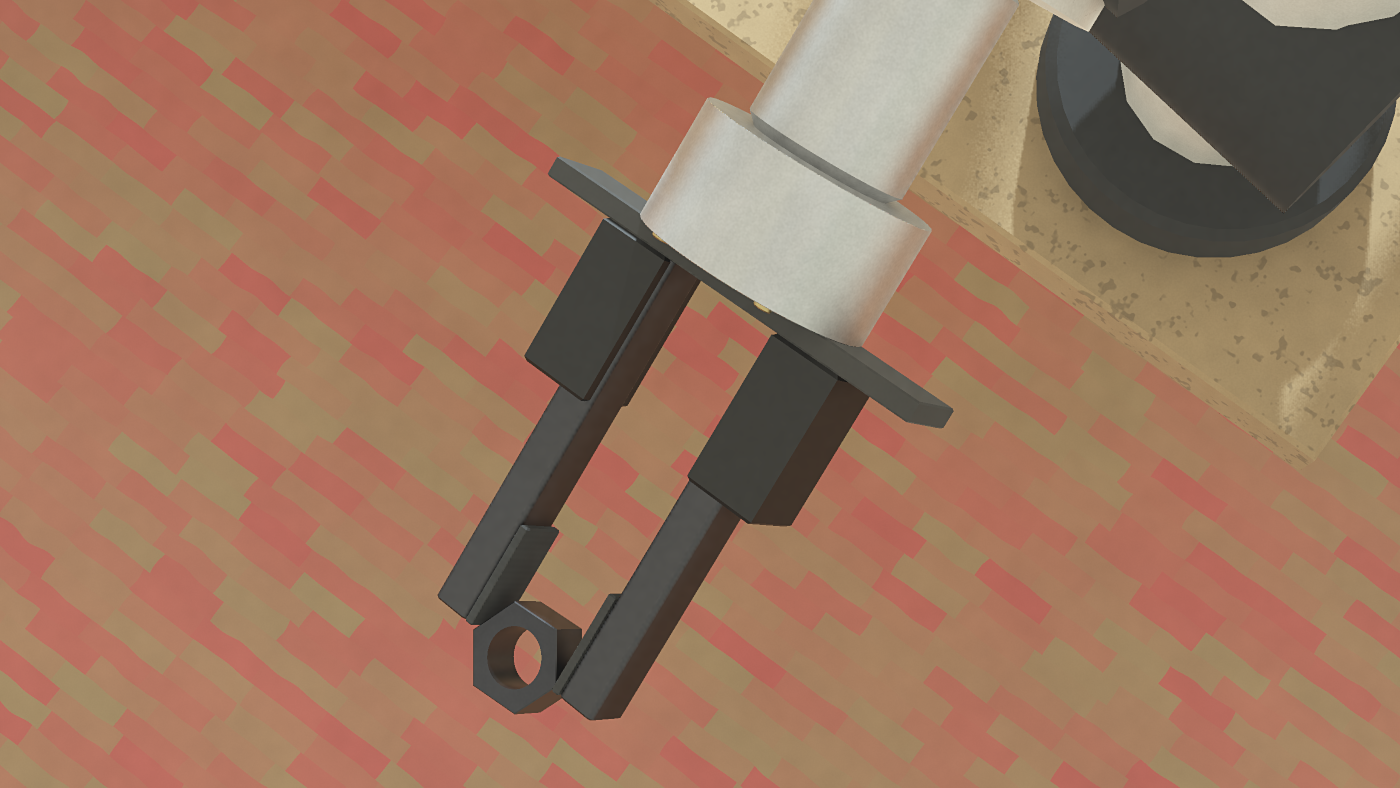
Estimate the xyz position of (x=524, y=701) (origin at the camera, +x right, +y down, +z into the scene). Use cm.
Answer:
(-4.6, 8.0, 64.1)

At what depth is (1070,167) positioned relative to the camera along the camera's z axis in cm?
96.4

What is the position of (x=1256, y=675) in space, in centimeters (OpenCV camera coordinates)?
(39.1, 19.8, 172.2)

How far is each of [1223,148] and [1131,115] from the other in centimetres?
8.7

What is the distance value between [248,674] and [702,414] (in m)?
0.37

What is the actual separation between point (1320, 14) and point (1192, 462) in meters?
0.96

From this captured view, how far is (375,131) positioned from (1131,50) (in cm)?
100.9

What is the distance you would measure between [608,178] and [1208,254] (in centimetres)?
38.6

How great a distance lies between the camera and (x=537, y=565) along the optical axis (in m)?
0.66

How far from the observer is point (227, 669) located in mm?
1724

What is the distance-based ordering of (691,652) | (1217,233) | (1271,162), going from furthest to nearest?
(691,652), (1217,233), (1271,162)

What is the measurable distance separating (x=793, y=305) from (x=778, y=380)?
0.86 inches

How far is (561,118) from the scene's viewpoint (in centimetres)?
179.5

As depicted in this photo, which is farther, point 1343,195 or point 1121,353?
point 1121,353

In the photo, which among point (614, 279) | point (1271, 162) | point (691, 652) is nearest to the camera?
point (614, 279)

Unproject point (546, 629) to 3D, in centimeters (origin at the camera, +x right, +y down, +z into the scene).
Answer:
(-4.0, 6.1, 64.0)

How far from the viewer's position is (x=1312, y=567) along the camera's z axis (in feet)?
5.69

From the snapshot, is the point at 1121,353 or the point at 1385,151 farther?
the point at 1121,353

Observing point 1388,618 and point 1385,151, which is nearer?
point 1385,151

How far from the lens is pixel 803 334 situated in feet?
1.99

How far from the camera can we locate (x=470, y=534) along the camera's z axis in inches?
68.55

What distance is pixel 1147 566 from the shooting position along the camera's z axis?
1736 millimetres

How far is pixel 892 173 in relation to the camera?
606mm
